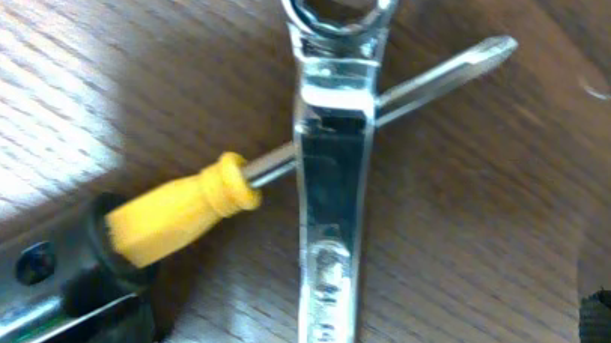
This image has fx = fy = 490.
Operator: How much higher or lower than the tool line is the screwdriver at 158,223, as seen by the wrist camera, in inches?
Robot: up 0.8 in
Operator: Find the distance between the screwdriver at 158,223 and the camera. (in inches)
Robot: about 3.4 in
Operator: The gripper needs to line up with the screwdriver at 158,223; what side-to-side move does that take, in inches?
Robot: left 1.5 in
